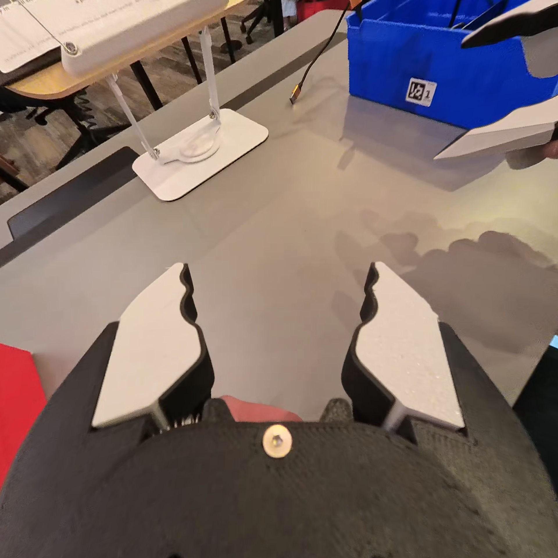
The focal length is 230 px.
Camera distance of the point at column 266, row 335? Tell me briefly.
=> 24.4 centimeters or so.
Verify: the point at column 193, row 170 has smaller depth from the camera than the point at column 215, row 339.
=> No.
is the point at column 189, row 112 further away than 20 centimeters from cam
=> Yes.
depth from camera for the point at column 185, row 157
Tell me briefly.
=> The camera is 41.2 centimeters from the point at column 185, row 157.
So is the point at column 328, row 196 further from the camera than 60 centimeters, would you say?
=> No.
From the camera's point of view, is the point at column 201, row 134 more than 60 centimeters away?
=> No.
